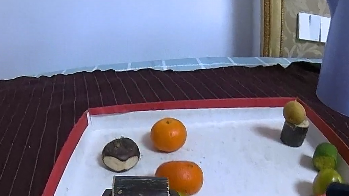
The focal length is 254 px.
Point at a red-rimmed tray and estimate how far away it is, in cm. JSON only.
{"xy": [62, 160], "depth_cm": 25.7}
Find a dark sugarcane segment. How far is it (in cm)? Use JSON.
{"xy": [142, 195], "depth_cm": 13.1}
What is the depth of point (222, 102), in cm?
33.2
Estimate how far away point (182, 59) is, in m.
0.636
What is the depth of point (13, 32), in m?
0.881
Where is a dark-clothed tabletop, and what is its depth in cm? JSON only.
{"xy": [8, 119], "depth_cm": 42.2}
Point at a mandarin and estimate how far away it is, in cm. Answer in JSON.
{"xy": [180, 180], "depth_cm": 21.1}
